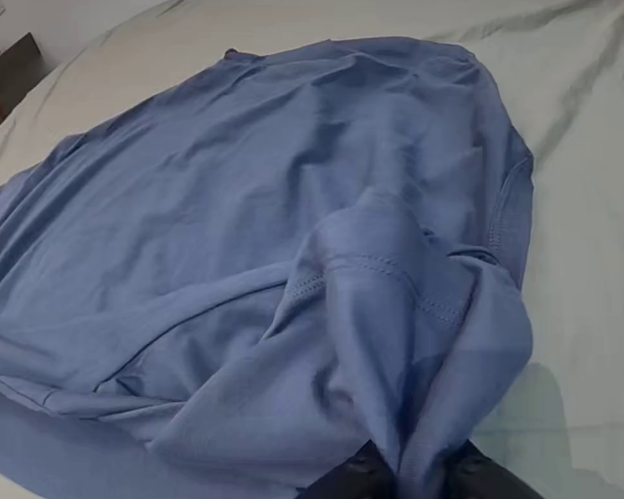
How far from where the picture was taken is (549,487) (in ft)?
0.286

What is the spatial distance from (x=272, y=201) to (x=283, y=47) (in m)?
0.271

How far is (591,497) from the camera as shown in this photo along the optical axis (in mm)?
78

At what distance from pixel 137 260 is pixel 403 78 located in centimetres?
22.2

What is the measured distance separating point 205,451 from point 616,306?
184 millimetres

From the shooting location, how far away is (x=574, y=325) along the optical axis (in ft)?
0.389

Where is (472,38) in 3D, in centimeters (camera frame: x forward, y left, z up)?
(30.3, -14.2, 21.7)

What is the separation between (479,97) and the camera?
216 millimetres

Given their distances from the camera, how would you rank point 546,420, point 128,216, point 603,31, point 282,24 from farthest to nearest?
1. point 282,24
2. point 603,31
3. point 128,216
4. point 546,420

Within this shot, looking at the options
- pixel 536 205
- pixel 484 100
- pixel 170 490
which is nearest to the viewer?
pixel 170 490

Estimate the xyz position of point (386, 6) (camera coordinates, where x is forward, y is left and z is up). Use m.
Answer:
(0.423, -0.076, 0.331)

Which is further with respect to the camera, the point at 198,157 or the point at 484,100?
the point at 198,157

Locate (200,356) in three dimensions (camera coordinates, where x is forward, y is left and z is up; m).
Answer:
(0.159, 0.053, -0.046)

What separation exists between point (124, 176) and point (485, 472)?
0.319m

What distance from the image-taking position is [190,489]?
0.432ft

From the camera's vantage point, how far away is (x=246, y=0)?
0.679 m

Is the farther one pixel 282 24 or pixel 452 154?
pixel 282 24

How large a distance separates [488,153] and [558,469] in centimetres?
16.1

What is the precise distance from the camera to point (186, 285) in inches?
7.45

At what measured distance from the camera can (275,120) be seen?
10.17 inches

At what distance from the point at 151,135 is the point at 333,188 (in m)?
0.214

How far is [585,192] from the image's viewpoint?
15.6 cm

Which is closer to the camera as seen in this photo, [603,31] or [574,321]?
[574,321]
